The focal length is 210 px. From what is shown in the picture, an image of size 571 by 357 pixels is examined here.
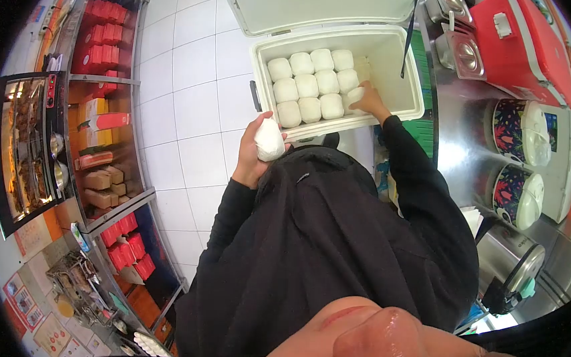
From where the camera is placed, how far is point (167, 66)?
1304 mm

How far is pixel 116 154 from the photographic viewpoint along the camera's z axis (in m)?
1.486

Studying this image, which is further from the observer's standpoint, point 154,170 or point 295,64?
point 154,170

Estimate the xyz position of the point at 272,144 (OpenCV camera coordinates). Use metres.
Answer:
(-0.026, -0.065, 0.395)

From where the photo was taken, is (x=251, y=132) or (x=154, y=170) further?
(x=154, y=170)

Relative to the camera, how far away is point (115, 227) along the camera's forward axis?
127.2cm

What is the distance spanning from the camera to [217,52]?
1274 mm

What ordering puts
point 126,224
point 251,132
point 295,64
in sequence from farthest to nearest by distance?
point 126,224, point 295,64, point 251,132

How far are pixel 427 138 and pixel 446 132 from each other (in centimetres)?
43.6

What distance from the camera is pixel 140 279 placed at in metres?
1.502

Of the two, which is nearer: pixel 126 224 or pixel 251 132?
pixel 251 132

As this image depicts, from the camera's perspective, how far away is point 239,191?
401 millimetres

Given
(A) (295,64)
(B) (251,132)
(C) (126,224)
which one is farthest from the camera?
(C) (126,224)

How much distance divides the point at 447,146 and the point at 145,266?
7.886ft

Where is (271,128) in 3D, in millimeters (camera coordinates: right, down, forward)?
(-28, -100, 399)

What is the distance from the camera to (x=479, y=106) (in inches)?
20.08

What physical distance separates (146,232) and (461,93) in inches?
94.31

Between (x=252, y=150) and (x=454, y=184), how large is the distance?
0.701 m

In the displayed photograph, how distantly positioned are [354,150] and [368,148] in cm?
12.8

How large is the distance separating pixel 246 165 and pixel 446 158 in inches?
25.47

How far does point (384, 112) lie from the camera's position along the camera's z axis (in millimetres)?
470

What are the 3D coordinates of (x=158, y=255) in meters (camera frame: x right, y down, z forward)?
(-1.266, 0.746, 1.645)

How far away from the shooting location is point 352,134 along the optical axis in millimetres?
1397
